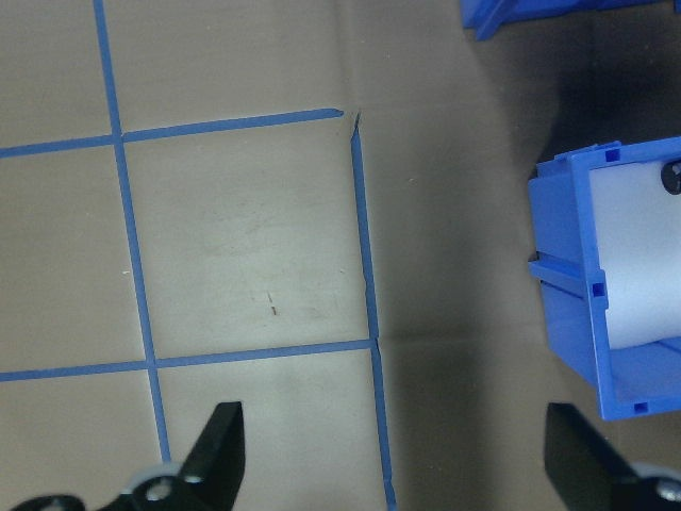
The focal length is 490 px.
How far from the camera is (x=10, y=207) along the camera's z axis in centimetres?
51.4

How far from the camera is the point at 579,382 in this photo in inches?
20.03

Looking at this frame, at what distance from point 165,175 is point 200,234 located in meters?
0.070

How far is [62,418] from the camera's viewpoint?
0.538 metres

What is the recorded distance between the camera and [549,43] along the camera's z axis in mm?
473

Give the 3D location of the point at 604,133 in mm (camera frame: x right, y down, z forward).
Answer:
(254, -120, 481)

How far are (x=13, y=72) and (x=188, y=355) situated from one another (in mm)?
339

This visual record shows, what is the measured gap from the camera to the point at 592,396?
0.510 m

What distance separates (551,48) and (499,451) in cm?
41.1

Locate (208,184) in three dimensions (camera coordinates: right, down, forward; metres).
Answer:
(-0.140, -0.073, 0.503)

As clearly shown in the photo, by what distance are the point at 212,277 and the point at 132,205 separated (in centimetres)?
11.0

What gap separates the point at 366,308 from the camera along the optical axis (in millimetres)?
510

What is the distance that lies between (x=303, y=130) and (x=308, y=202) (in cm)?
7.2

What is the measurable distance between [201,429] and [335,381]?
156 mm

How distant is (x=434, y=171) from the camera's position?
1.613ft

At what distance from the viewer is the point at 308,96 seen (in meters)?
0.489

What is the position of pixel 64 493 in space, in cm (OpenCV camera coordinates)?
(-31.4, 26.6, 54.9)

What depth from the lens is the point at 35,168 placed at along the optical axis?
1.669ft
